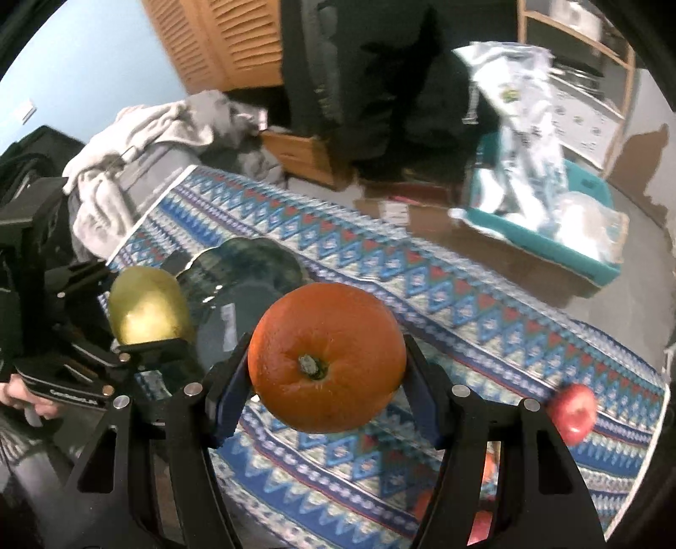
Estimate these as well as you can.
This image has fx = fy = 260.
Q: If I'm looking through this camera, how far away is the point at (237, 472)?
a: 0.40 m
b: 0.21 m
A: b
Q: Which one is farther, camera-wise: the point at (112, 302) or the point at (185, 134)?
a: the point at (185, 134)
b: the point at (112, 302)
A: a
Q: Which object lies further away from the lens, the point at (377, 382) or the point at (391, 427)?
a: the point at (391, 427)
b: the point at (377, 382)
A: a
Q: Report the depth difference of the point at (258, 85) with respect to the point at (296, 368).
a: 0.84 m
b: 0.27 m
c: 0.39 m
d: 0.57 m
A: d
